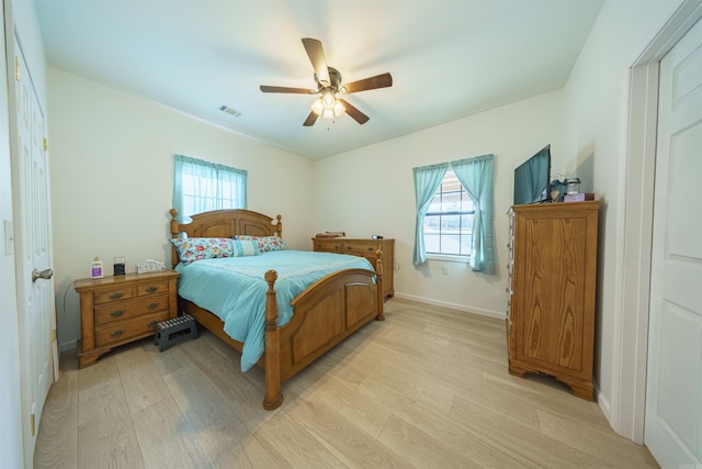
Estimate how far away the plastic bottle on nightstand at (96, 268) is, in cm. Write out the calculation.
Opposite edges: (97, 256), (97, 278)
Physical size ≈ 20.9 cm
Size in the image = 278 - 256 = 22 px
Focal length ≈ 220 px
Distance from the camera = focal length × physical size / size in the image = 220 × 20.9 / 22 = 209.0 cm
